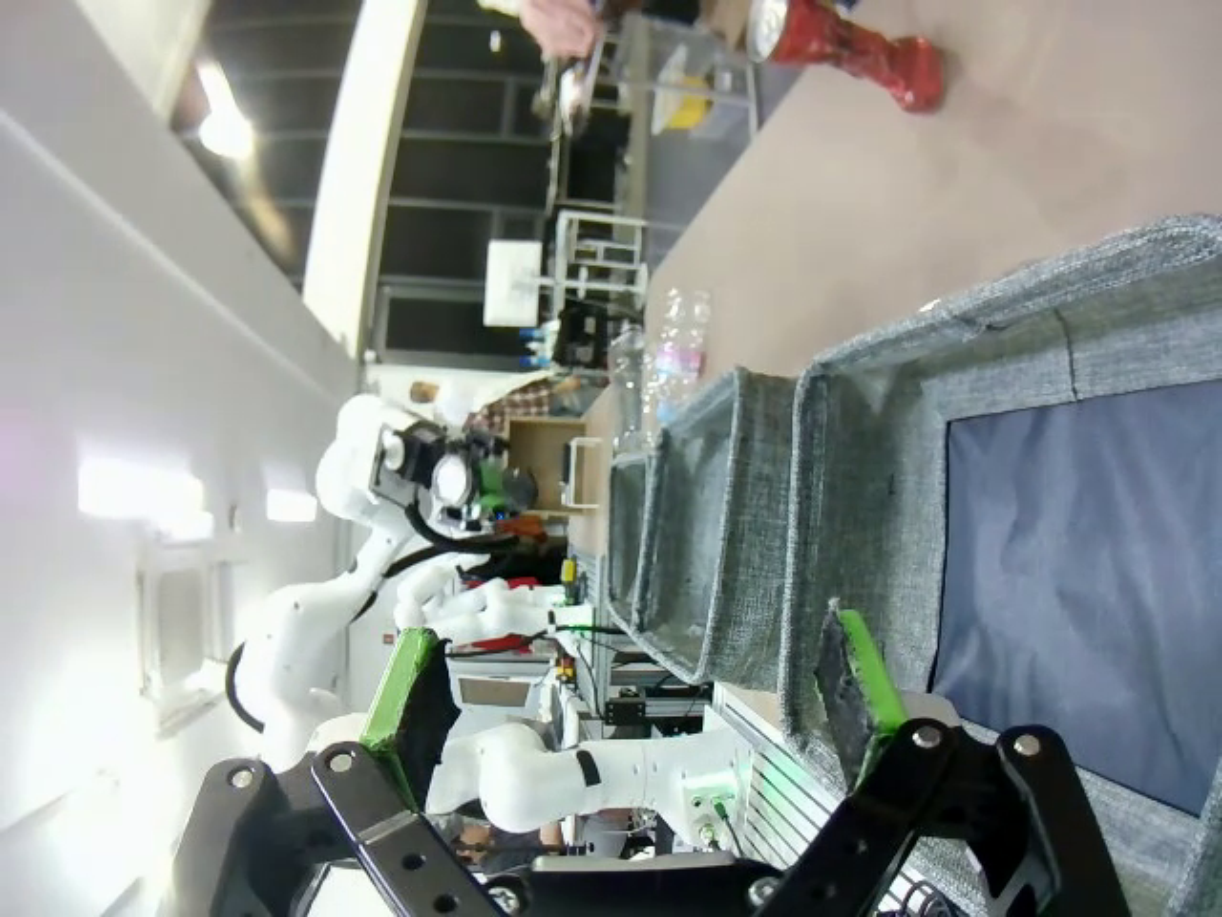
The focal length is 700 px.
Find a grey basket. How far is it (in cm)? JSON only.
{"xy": [732, 554], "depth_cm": 43.1}
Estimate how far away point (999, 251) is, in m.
0.316
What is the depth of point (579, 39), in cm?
222.4
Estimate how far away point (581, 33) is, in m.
2.219
